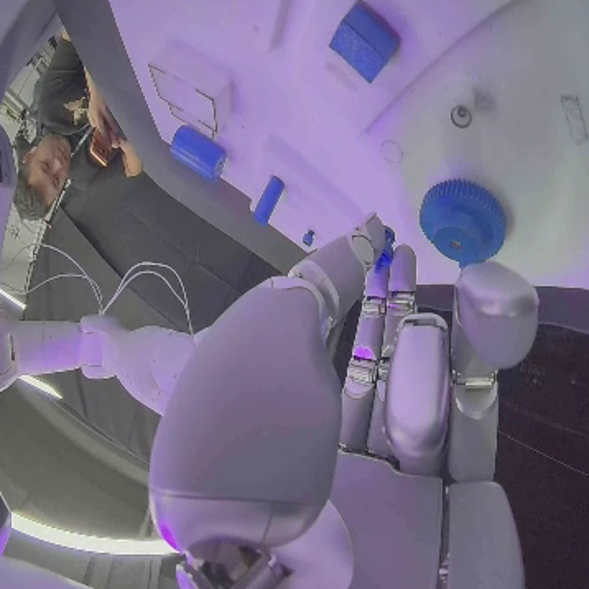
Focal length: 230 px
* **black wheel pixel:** not in the image
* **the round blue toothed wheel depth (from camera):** 11 centimeters
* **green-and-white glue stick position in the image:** no green-and-white glue stick in view
